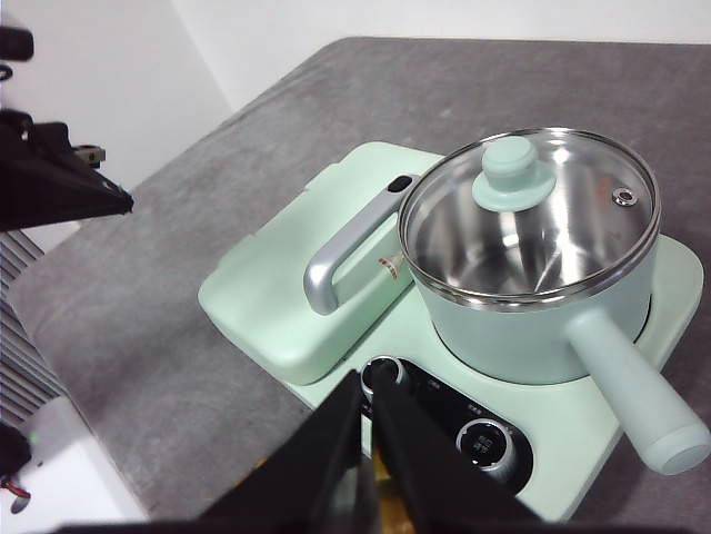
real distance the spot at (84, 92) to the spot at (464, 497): 152.5 centimeters
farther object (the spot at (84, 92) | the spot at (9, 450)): the spot at (84, 92)
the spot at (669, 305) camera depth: 33.5 centimeters
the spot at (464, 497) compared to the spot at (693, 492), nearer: the spot at (464, 497)
